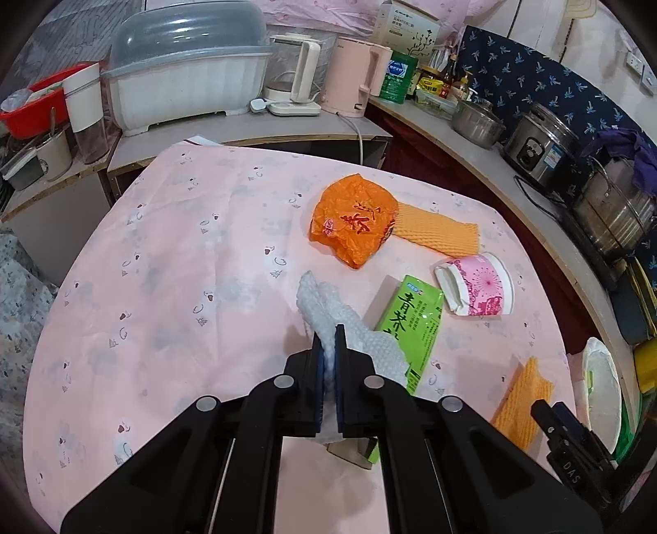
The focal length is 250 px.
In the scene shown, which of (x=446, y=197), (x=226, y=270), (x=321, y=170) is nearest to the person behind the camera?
(x=226, y=270)

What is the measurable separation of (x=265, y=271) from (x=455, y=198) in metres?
0.362

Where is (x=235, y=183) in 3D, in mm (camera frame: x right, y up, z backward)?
(-126, 111, -310)

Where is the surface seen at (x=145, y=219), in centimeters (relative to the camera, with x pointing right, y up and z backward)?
(-22.2, 5.6, -24.3)

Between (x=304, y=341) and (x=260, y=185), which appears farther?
(x=260, y=185)

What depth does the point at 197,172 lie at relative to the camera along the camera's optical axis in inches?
12.34

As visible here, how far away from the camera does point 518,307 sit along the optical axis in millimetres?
277

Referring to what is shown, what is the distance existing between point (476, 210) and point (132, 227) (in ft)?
1.763

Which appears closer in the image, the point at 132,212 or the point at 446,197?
the point at 132,212

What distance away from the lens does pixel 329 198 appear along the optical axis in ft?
0.878

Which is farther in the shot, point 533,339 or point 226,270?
point 533,339

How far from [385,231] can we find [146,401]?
282 mm

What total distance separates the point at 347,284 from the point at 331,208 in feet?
0.263

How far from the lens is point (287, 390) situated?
0.071m

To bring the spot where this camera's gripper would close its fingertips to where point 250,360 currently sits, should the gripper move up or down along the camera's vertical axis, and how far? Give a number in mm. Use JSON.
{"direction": "down", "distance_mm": 38}

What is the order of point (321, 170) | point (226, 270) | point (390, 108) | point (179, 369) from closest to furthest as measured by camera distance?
point (179, 369) < point (226, 270) < point (321, 170) < point (390, 108)

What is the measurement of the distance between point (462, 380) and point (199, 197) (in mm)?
361

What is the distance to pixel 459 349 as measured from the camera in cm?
22.2

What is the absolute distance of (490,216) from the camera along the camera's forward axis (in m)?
0.404

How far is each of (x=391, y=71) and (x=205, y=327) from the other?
843mm

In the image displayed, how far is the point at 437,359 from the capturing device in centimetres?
21.2

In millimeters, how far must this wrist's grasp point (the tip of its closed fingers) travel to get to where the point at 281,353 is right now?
77

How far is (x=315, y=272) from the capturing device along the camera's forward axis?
24.5 cm

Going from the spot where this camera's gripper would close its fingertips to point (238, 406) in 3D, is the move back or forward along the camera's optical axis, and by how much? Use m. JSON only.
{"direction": "back", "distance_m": 0.062}

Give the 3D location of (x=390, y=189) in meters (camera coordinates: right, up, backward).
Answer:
(0.094, 0.119, -0.370)

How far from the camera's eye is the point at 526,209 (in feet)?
1.426

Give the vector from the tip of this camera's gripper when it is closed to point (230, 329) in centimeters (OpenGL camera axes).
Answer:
(-8.1, -1.7, -6.1)
